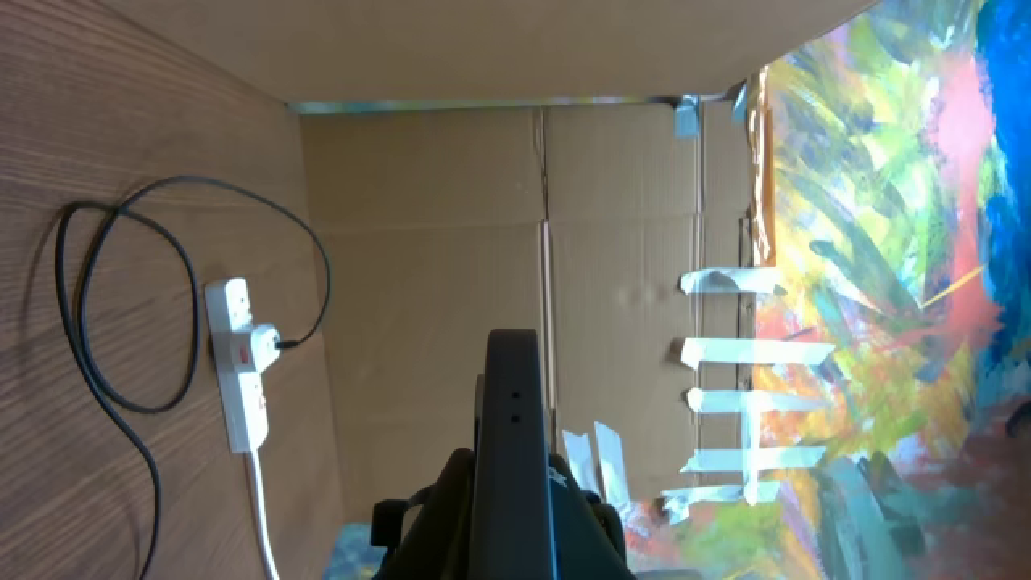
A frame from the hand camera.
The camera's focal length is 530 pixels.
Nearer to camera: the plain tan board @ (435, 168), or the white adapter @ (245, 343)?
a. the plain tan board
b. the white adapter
b
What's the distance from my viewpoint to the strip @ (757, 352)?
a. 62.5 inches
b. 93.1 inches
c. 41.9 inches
c
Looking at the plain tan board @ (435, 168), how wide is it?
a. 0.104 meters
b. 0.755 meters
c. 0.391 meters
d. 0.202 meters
d
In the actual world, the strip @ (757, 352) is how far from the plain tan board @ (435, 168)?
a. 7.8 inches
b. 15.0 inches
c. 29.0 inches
c
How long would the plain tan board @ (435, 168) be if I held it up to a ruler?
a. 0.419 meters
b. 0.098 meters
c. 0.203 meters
a
